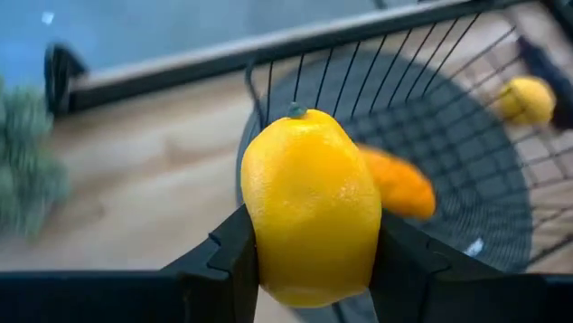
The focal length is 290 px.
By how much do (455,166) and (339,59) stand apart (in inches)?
8.00

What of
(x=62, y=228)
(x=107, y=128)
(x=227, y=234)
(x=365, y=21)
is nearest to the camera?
(x=227, y=234)

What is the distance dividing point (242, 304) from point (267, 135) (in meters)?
0.049

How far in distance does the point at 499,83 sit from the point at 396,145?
20.5cm

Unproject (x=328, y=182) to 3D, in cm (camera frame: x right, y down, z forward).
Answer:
(1.2, 0.6, 8.2)

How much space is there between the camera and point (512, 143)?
1.280 ft

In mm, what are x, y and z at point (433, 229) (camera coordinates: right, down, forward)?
(170, 78, 336)

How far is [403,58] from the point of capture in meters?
0.408

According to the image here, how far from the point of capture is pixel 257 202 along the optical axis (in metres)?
0.086

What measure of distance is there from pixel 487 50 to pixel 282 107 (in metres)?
0.335

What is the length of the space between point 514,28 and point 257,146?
0.567m

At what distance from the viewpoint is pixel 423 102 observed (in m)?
0.390

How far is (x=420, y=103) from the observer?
1.274ft

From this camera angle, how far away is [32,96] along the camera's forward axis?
19.1 cm

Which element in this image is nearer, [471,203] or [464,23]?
[471,203]

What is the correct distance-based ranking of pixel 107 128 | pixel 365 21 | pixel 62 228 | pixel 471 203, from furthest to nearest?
pixel 365 21
pixel 471 203
pixel 107 128
pixel 62 228

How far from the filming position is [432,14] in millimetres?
437

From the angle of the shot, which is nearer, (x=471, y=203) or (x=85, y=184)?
(x=85, y=184)

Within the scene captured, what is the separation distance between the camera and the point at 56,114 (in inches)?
11.78

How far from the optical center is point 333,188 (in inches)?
3.21

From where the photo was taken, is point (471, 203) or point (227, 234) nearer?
point (227, 234)

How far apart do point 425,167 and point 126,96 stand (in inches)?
14.08

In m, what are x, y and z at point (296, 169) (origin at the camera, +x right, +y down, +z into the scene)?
(0.003, 0.002, 0.084)
